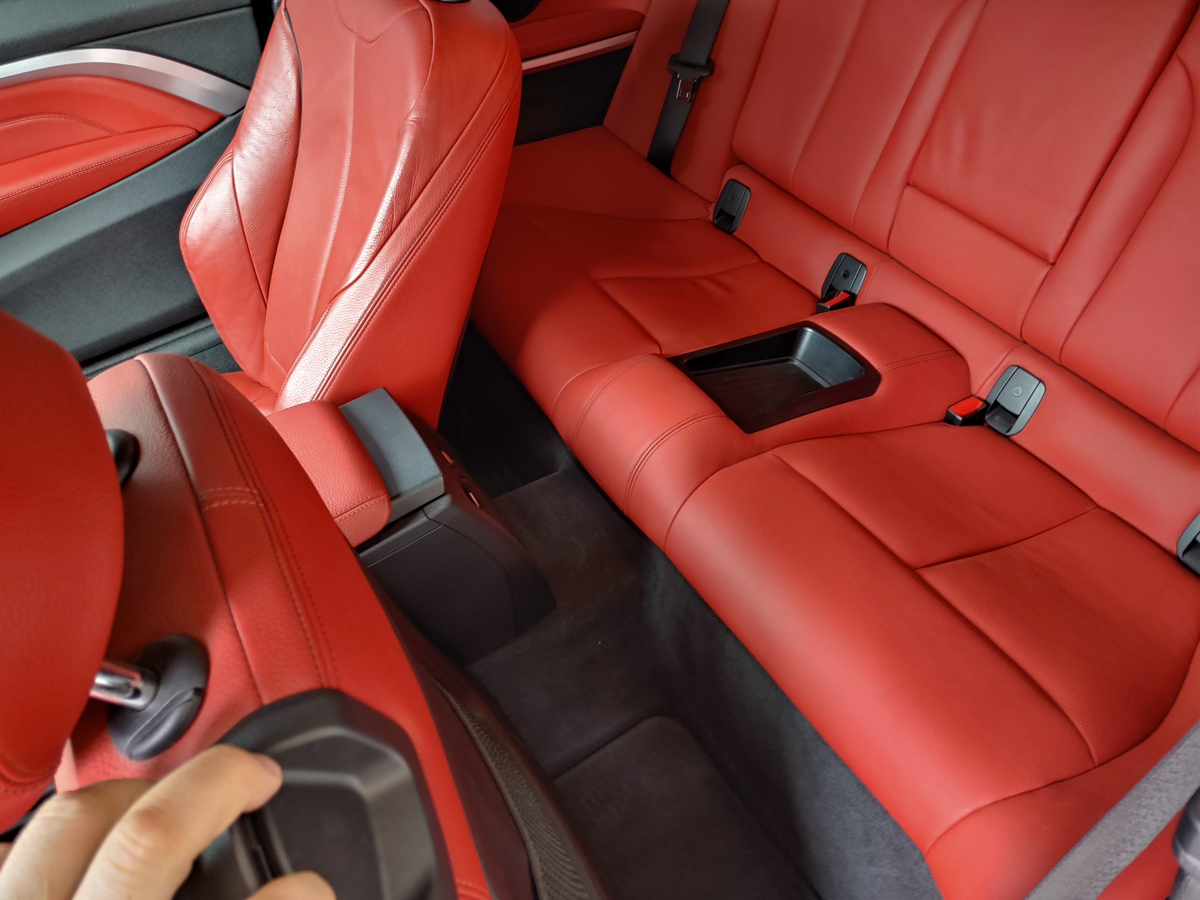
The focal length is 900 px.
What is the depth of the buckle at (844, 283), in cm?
135.8
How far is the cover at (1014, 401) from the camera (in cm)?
115.8
